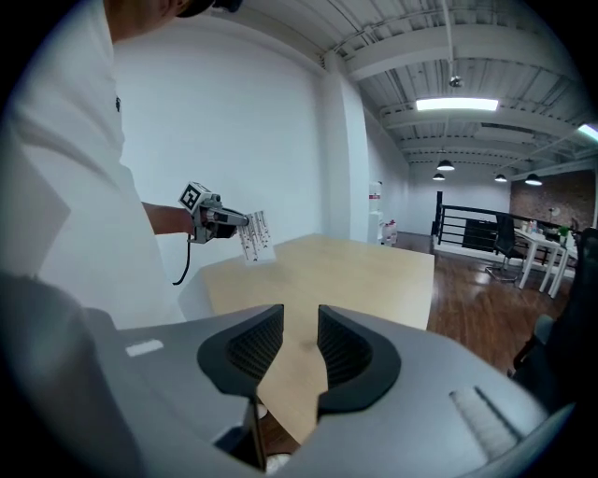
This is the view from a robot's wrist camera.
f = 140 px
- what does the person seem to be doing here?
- handling a thin patterned sheet with a gripper
- depth check: the spot at pixel (257, 154) beyond the spot at pixel (381, 266)?
- yes
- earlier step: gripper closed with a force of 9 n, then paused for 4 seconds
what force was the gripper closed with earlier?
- 9 n
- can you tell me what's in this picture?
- a person in a white shirt uses a hand-held gripper to hold a white patterned piece of paper or cloth by a light wooden table, in a big room with white walls and a desk area in the back.
